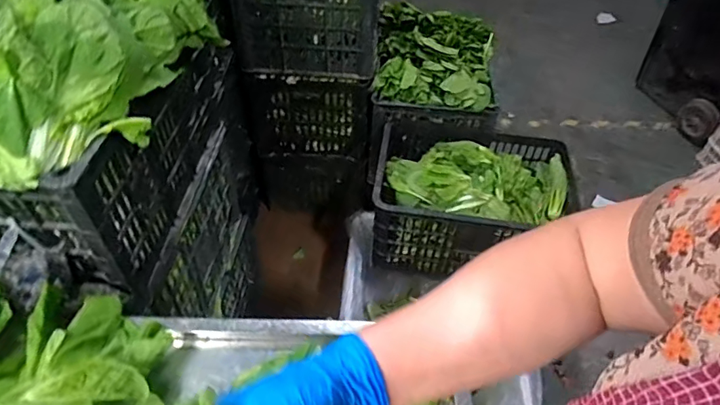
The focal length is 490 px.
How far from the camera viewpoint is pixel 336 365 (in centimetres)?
32.1

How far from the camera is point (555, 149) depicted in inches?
50.83

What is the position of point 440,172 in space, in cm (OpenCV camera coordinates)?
(20.1, -7.5, 122.2)

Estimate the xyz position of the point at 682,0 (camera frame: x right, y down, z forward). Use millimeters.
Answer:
(1238, -775, 1871)

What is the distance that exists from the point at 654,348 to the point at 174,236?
0.756 metres

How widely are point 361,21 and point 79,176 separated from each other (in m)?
0.790

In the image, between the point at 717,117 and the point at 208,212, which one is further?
the point at 717,117

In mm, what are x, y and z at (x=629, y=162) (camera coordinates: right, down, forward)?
(1127, -169, 2039)

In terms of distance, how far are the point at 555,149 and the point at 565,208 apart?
0.590ft

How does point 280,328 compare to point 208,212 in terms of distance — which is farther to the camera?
point 208,212

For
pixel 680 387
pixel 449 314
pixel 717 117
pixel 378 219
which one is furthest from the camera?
pixel 717 117

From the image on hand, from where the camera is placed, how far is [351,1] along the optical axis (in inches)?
43.76

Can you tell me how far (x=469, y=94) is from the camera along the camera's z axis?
50.80 inches

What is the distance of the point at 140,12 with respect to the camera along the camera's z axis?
64.7 centimetres

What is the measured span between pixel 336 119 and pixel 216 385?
2.924 ft

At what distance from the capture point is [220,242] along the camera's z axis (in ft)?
3.735

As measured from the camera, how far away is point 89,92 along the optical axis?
1.870ft

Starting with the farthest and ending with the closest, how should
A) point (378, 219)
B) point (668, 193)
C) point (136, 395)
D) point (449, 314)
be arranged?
point (378, 219) > point (136, 395) > point (449, 314) > point (668, 193)

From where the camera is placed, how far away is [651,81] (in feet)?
7.277

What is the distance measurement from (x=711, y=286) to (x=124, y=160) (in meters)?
0.674

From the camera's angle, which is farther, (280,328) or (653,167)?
(653,167)

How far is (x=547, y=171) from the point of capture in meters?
1.255

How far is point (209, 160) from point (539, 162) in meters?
0.857
